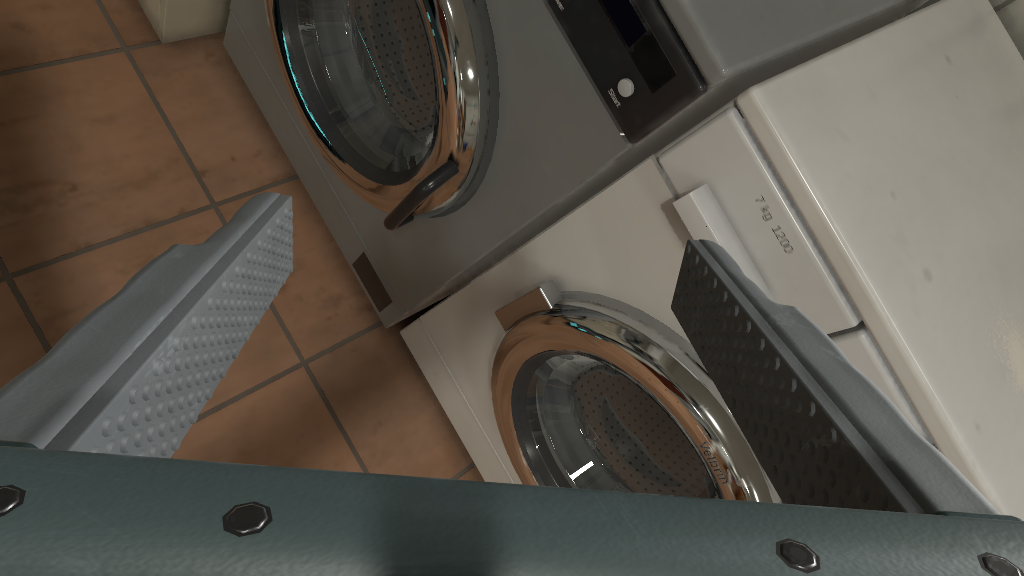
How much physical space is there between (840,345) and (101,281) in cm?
102.3

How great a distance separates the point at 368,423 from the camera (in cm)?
117.9

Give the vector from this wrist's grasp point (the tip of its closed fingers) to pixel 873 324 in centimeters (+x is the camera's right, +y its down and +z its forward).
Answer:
(30.1, 4.0, 34.7)

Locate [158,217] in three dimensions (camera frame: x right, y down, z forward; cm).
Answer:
(-57.7, -11.5, 111.1)

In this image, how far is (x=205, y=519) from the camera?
0.068 meters

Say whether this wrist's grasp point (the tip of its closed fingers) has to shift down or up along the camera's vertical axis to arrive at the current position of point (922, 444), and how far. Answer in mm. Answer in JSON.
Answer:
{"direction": "down", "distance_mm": 37}

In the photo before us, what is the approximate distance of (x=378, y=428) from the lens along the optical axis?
3.888 ft

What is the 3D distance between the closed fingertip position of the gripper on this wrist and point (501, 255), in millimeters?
856

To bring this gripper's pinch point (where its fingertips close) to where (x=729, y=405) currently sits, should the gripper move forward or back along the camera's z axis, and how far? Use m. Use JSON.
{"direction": "back", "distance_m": 0.043}

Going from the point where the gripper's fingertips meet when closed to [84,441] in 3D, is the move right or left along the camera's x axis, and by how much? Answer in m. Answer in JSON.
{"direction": "left", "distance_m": 0.053}

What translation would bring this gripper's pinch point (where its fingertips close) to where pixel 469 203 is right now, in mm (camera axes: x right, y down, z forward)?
(-48, -98, 663)

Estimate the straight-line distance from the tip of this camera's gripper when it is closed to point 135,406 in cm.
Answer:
11.6

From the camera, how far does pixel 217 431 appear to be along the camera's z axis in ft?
3.479

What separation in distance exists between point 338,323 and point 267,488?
3.831 ft

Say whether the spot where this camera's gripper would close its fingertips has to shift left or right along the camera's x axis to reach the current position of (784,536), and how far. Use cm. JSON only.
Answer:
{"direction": "right", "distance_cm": 3.7}

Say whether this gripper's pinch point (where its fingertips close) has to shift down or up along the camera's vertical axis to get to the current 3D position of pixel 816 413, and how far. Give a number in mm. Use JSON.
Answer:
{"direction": "down", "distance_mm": 34}

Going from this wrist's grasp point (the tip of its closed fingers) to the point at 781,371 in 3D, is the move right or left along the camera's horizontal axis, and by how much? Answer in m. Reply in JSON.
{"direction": "right", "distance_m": 0.063}

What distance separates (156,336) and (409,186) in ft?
2.538

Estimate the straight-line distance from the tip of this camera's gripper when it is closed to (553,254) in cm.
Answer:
61.7

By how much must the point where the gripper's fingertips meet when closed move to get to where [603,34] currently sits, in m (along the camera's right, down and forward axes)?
(0.088, -0.215, 0.398)
